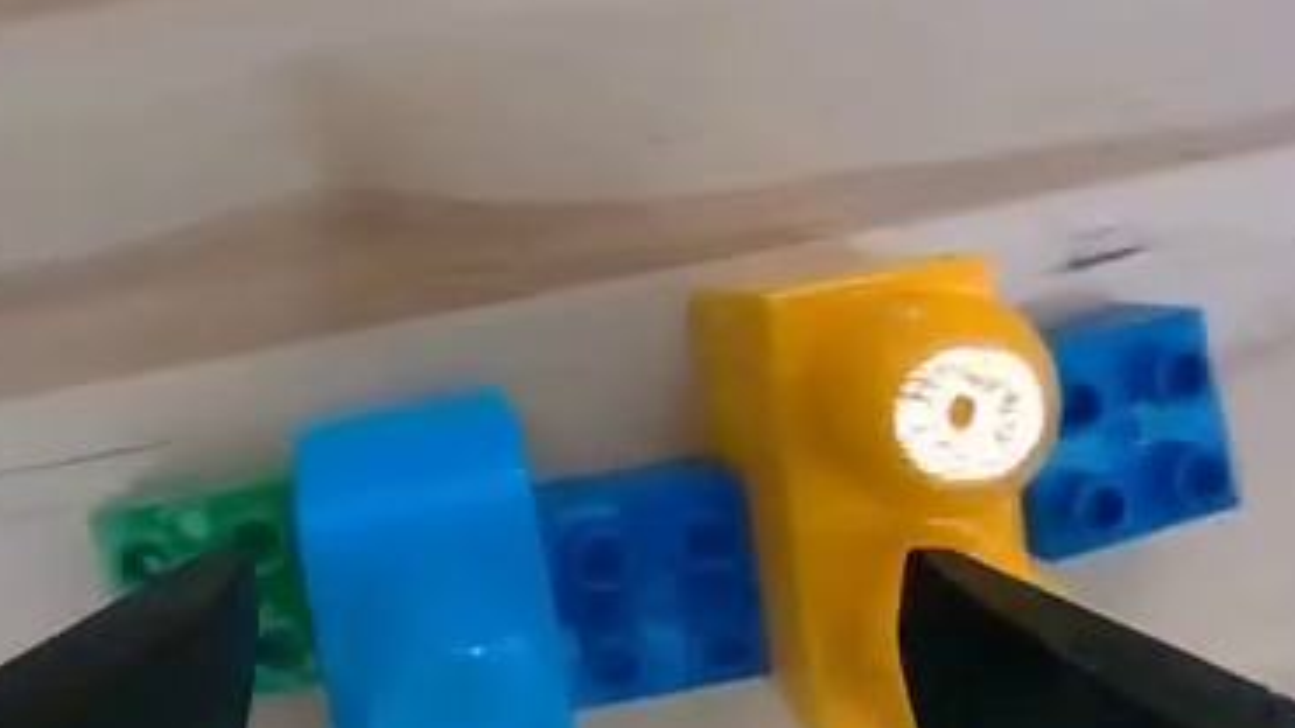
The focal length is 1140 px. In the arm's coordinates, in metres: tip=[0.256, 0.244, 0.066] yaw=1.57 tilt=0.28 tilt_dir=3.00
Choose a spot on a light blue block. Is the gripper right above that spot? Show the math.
Light blue block: at (439, 610)
Where the gripper would land: (552, 529)
Gap right in the picture ≈ -0.015 m
Gap up in the picture ≈ -0.009 m
Picture right, in the arm's axes = (cos(yaw), sin(yaw)) = (cos(1.57), sin(1.57)) = (0.001, 1.000)
Picture up, in the arm's axes = (-sin(yaw), cos(yaw)) = (-1.000, 0.001)
Move = gap right × picture right + gap up × picture up = -0.015 × (0.001, 1.000) + (-0.009) × (-1.000, 0.001) = (0.009, -0.015) m
Target = tip + move = (0.256, 0.244) + (0.009, -0.015) = (0.265, 0.229) m
Distance to move = √(0.009² + (-0.015)²) = 0.017 m
Lined up (within 0.02 m)? 0.017 < 0.02, so yes
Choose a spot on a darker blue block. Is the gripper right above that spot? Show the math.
Darker blue block: at (645, 575)
Where the gripper would land: (552, 529)
Gap right in the picture ≈ 0.016 m
Gap up in the picture ≈ -0.011 m
Picture right, in the arm's axes = (cos(yaw), sin(yaw)) = (cos(1.57), sin(1.57)) = (0.001, 1.000)
Picture up, in the arm's axes = (-sin(yaw), cos(yaw)) = (-1.000, 0.001)
Move = gap right × picture right + gap up × picture up = 0.016 × (0.001, 1.000) + (-0.011) × (-1.000, 0.001) = (0.011, 0.016) m
Target = tip + move = (0.256, 0.244) + (0.011, 0.016) = (0.267, 0.260) m
Distance to move = √(0.011² + 0.016²) = 0.019 m
Lined up (within 0.02 m)? 0.019 < 0.02, so yes
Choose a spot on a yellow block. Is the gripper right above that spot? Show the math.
Yellow block: at (848, 484)
Where the gripper would land: (552, 529)
Gap right in the picture ≈ 0.039 m
Gap up in the picture ≈ 0.006 m
Picture right, in the arm's axes = (cos(yaw), sin(yaw)) = (cos(1.57), sin(1.57)) = (0.001, 1.000)
Picture up, in the arm's axes = (-sin(yaw), cos(yaw)) = (-1.000, 0.001)
Move = gap right × picture right + gap up × picture up = 0.039 × (0.001, 1.000) + 0.006 × (-1.000, 0.001) = (-0.006, 0.039) m
Target = tip + move = (0.256, 0.244) + (-0.006, 0.039) = (0.250, 0.283) m
Distance to move = √((-0.006)² + 0.039²) = 0.039 m
Lined up (within 0.02 m)? 0.039 ≥ 0.02, so no
